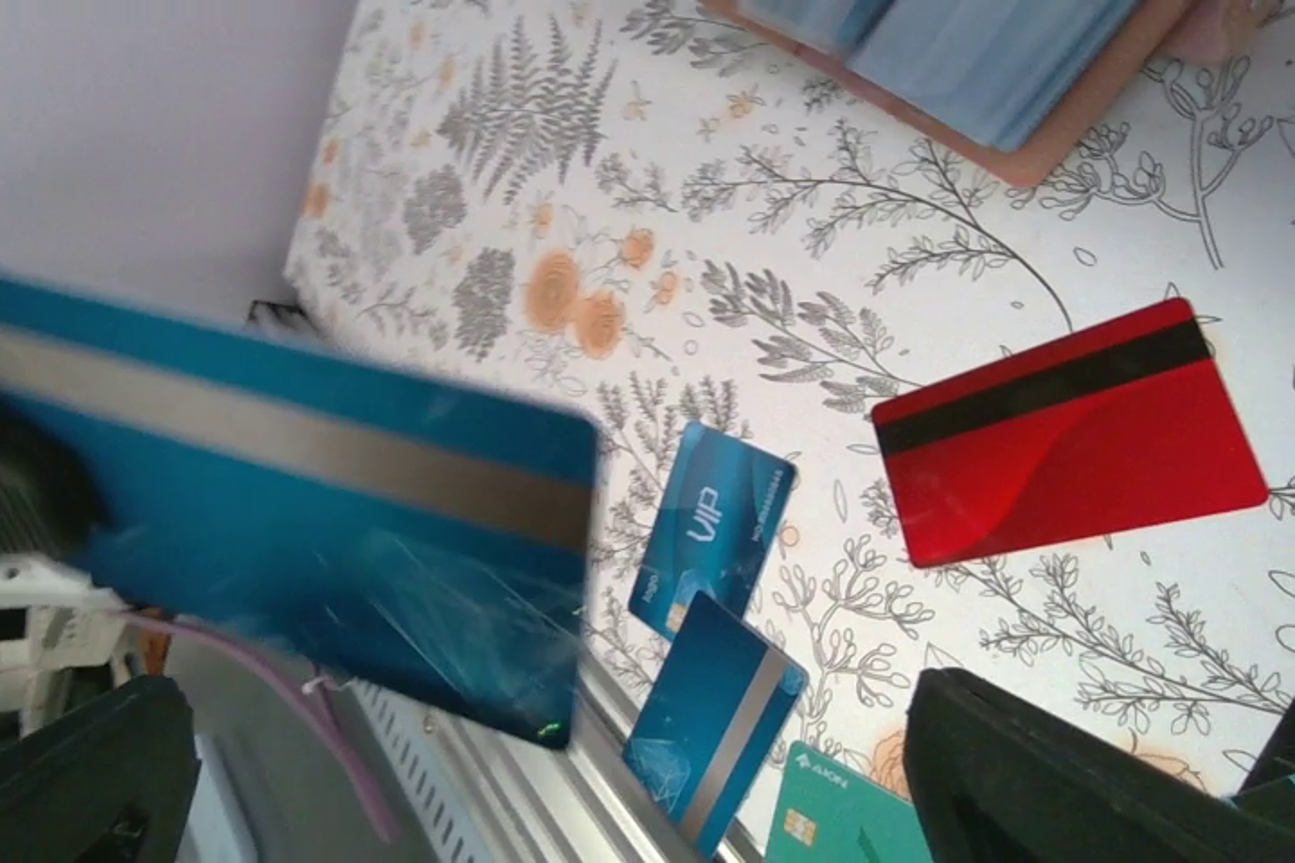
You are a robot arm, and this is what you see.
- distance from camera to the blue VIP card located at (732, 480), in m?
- ~0.291 meters
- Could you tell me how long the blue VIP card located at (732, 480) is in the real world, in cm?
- ~7.0 centimeters
